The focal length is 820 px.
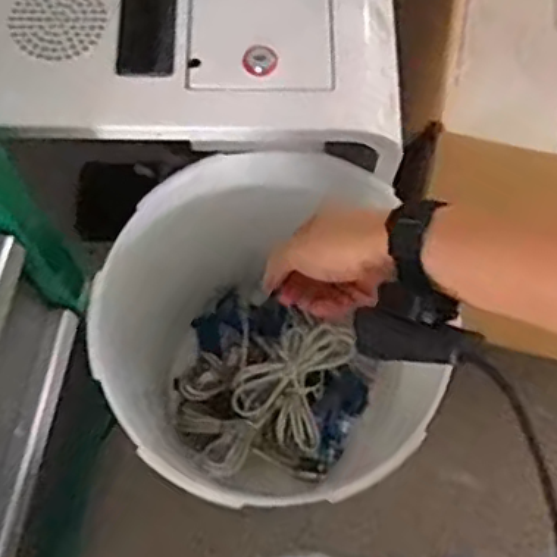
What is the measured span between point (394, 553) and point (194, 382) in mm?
299

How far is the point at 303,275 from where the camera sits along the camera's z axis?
21.67 inches

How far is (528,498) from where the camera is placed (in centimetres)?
94.7

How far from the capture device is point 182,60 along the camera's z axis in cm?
65.2

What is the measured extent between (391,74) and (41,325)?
14.34 inches

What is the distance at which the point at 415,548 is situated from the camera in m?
0.947

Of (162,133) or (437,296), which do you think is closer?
(437,296)

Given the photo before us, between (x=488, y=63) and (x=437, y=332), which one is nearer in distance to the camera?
(x=437, y=332)

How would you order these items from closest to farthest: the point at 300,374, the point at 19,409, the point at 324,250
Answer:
1. the point at 324,250
2. the point at 19,409
3. the point at 300,374

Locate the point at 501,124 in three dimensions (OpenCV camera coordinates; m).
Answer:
(0.232, -0.161, 0.854)

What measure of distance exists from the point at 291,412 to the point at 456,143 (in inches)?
12.96

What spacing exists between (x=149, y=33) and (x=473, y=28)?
0.378m

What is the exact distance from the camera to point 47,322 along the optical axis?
2.246 ft

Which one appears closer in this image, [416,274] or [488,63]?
[416,274]

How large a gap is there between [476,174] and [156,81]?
31.3 centimetres

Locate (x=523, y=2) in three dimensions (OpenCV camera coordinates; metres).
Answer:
(0.270, -0.304, 0.897)

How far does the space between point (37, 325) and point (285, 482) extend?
0.349 meters

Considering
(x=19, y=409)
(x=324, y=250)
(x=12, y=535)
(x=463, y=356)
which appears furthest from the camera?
(x=19, y=409)

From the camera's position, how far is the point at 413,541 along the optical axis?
0.947 metres

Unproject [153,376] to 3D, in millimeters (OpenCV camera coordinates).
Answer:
(-137, 108, 899)

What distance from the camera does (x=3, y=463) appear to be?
67.9 centimetres

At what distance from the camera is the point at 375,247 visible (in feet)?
1.679

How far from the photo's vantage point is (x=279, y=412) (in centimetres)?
89.0
